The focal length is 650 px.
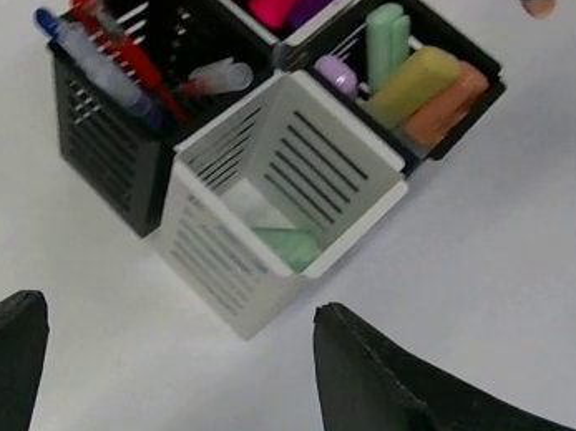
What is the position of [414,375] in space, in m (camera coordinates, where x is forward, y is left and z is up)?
(0.099, -0.019, -0.024)

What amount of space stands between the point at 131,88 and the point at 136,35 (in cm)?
7.6

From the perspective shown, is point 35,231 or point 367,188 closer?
point 367,188

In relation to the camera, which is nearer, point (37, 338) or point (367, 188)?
point (37, 338)

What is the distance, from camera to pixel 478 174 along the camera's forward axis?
0.456 meters

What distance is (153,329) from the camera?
35.1cm

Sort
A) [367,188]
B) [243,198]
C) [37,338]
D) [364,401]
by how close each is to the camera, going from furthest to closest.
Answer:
[243,198] → [367,188] → [37,338] → [364,401]

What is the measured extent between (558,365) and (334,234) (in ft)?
0.524

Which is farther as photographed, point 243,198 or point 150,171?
point 243,198

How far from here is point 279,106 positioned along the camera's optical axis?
0.337 m

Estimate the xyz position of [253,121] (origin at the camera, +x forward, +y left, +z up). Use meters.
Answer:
(0.334, 0.018, 0.047)

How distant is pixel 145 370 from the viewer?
1.115 feet

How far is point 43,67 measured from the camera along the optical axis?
0.404 meters

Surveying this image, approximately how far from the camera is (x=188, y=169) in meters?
0.279

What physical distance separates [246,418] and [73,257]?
0.427 feet

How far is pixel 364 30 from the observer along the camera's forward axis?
1.200 feet

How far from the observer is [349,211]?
352 millimetres

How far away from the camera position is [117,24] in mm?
307

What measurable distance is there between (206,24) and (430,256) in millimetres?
198

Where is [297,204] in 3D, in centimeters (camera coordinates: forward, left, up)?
(38.4, -0.5, 0.6)

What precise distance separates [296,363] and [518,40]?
31.5cm

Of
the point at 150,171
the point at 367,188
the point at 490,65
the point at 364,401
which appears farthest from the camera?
the point at 490,65

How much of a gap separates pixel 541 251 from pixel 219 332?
22.0 cm
